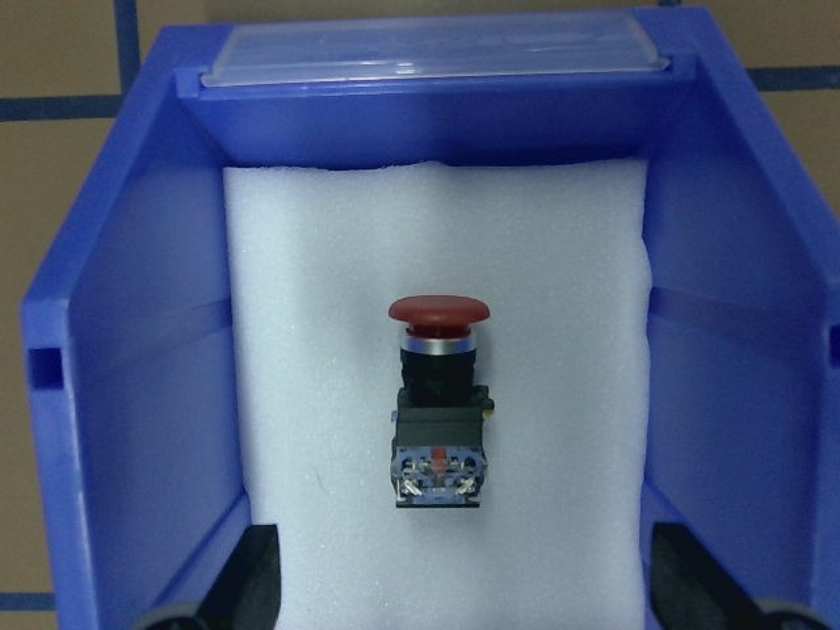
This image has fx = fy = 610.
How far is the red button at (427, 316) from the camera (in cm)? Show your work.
Actual size ~ 3.6 cm
Edge pixels: (391, 316), (488, 316)
Apparent size = 488 - 391 = 97 px
Distance = focal length * actual size / apparent size = 610 * 3.6 / 97 = 22.6 cm
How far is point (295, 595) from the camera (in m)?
0.267
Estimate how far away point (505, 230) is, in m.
0.247
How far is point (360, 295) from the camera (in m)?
0.251
